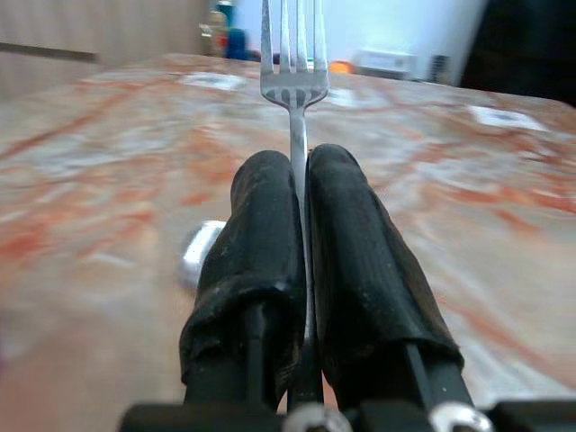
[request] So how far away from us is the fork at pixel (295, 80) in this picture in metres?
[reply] 0.124 meters
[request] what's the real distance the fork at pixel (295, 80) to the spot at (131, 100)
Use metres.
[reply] 0.501 meters
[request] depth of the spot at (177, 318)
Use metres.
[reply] 0.208 meters
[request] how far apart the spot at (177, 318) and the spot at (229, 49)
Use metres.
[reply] 0.869 meters
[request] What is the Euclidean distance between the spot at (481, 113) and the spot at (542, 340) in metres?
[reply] 0.526 meters
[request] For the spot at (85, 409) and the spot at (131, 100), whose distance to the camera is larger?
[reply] The spot at (131, 100)
